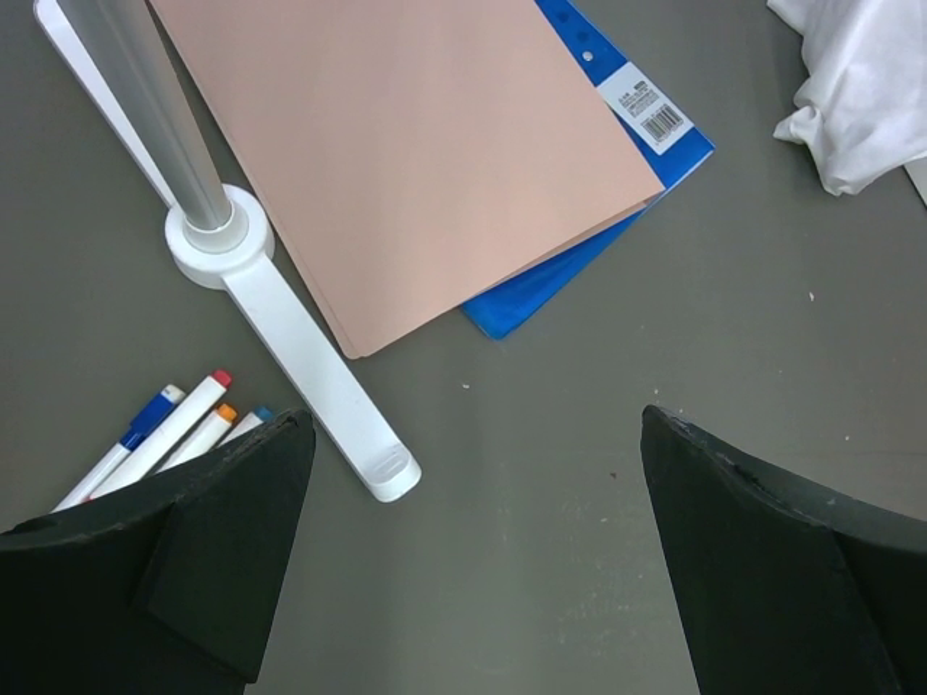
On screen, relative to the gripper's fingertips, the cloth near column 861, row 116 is higher.
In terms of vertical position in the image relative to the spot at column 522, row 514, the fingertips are further up.
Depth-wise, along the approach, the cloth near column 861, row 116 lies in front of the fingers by 30.9cm.
